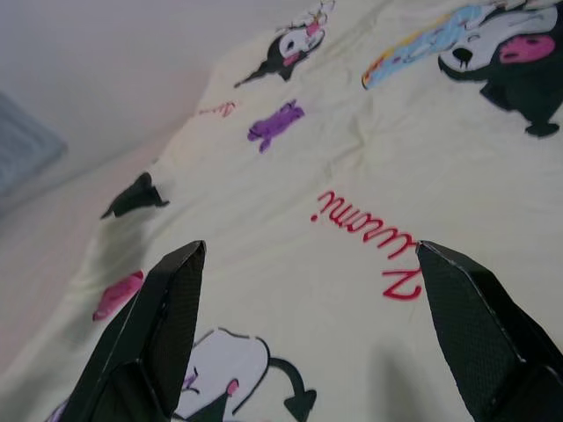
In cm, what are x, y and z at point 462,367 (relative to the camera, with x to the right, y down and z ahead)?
(4.3, 3.9, 8.4)

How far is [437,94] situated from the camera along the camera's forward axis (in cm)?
32.2

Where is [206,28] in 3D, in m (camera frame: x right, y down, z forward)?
(-0.179, -0.422, 0.853)

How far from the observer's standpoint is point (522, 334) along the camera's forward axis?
0.068 metres

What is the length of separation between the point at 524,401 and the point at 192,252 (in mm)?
80

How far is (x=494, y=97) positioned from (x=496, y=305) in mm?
263

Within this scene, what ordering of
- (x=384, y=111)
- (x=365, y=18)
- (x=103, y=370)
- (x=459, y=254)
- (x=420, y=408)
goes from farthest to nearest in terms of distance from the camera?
(x=365, y=18) > (x=384, y=111) > (x=420, y=408) > (x=459, y=254) > (x=103, y=370)

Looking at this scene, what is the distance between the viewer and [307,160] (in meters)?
0.375

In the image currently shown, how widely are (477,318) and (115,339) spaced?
0.075m

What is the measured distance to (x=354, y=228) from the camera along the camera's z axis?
0.263 meters

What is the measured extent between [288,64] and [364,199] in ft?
1.560

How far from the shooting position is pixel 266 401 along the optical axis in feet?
0.627

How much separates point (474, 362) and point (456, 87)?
0.292 metres

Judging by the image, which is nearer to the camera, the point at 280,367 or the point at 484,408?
the point at 484,408

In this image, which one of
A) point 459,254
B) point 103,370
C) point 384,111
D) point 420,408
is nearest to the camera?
point 103,370

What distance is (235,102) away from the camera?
2.286ft

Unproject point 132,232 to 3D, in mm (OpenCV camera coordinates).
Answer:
(-202, 38, 485)

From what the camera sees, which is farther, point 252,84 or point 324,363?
point 252,84

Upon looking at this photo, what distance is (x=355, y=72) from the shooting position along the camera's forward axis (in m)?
0.474

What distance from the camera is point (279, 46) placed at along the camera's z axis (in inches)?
30.29

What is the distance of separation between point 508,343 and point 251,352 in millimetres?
174

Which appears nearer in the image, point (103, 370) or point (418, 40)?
point (103, 370)

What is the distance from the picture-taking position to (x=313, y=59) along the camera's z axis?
0.623 metres
